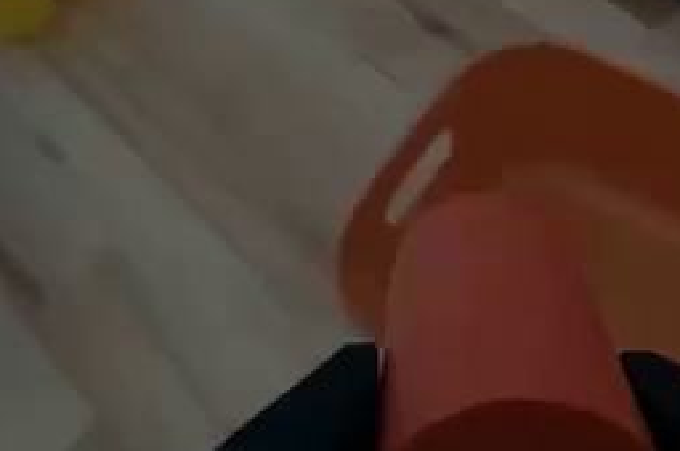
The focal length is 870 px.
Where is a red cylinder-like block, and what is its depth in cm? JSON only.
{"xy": [503, 415], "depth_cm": 8.4}
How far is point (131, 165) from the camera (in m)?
0.33
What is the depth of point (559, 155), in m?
0.27
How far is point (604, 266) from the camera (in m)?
0.27
